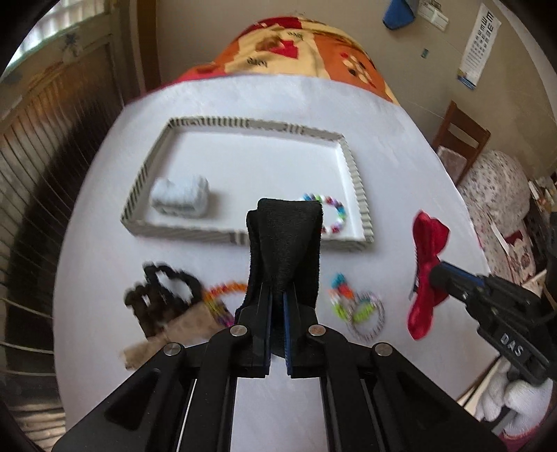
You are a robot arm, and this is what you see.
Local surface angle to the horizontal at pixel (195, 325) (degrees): 7
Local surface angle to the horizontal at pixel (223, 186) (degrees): 1
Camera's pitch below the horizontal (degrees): 59
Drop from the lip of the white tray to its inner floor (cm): 3
